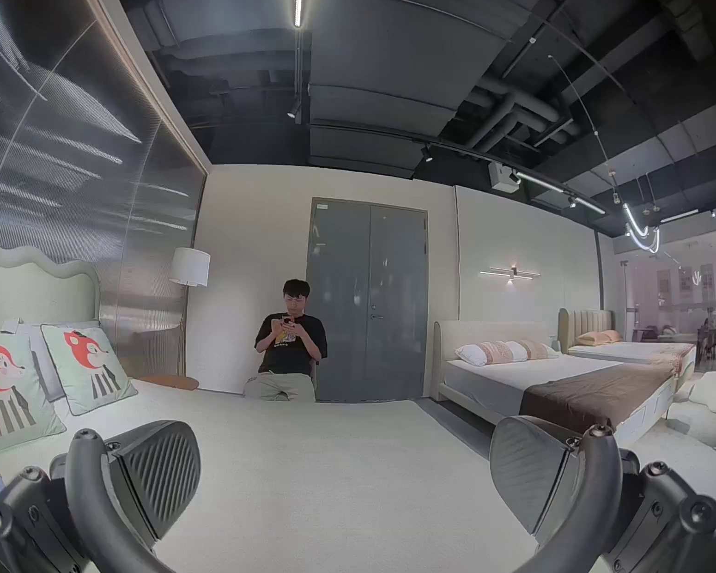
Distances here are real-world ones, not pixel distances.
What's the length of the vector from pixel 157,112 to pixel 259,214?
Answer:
approximately 163 cm
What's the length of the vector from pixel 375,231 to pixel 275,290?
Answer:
approximately 136 cm
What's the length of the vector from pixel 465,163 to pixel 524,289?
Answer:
approximately 204 cm
